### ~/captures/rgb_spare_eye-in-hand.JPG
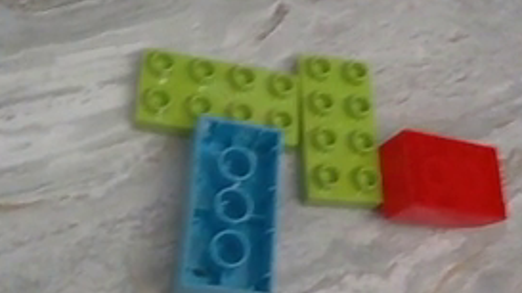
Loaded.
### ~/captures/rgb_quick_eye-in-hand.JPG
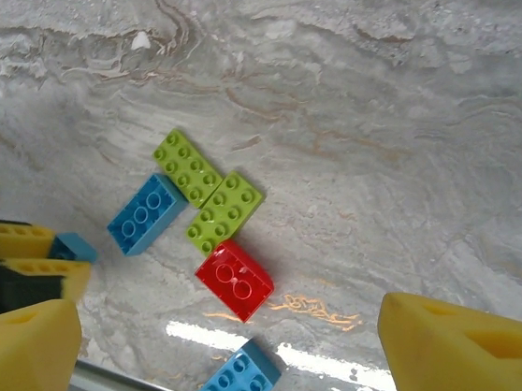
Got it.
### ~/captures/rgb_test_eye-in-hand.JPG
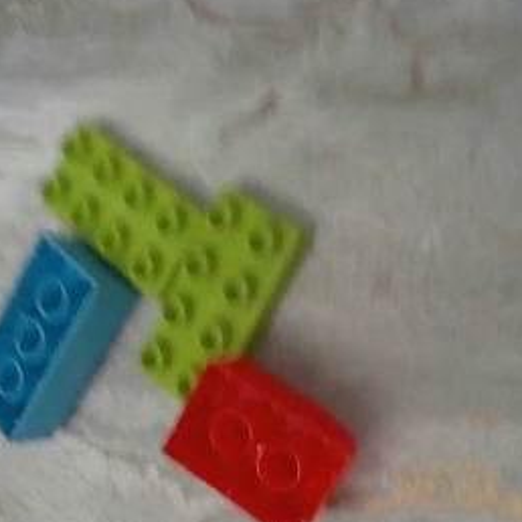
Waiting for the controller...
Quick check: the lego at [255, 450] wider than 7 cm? No.
